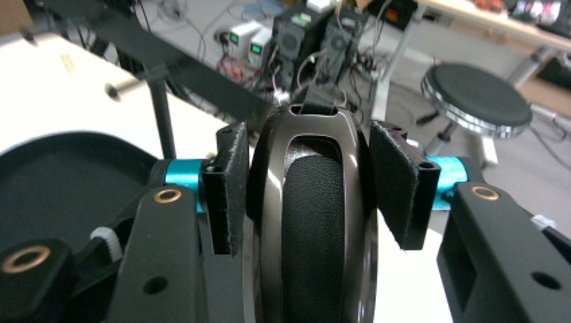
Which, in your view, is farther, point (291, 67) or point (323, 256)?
point (291, 67)

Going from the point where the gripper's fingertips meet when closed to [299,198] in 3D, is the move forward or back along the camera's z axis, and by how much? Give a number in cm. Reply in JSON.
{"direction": "back", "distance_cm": 1.9}

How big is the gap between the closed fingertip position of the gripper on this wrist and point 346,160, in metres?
0.021

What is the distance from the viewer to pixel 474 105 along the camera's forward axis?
79.9 cm

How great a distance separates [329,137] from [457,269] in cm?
5.2

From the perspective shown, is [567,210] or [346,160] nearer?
[346,160]

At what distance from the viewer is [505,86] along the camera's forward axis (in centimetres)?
91.5

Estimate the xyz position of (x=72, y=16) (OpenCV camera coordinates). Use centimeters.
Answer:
(-13.8, -9.3, 18.8)

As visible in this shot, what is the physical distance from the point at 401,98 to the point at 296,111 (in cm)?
178.1

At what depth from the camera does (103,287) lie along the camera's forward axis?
60 mm

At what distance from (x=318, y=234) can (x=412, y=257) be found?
11.38 inches

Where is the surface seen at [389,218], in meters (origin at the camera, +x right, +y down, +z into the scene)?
(0.033, 0.018, 0.091)

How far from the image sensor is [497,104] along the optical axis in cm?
82.8

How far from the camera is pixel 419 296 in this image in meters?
0.301

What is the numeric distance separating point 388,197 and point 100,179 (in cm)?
31.8

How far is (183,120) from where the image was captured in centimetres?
40.0

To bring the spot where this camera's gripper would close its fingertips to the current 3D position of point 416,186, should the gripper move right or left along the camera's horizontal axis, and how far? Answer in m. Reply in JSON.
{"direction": "right", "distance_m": 0.025}

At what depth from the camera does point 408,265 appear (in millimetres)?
323

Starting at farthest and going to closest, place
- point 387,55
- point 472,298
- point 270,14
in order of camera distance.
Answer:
1. point 270,14
2. point 387,55
3. point 472,298

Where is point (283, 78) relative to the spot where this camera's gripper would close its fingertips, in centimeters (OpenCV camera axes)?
(-1.7, -44.3, 143.6)

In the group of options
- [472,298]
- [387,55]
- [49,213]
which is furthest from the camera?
[387,55]

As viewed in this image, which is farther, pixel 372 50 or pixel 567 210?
pixel 372 50

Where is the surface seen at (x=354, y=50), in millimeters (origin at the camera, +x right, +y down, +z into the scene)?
(388, -615, 1622)

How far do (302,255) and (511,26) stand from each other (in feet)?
3.898

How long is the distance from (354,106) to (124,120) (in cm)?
138.3

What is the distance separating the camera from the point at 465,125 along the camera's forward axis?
0.810 meters

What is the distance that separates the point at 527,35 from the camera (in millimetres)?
927
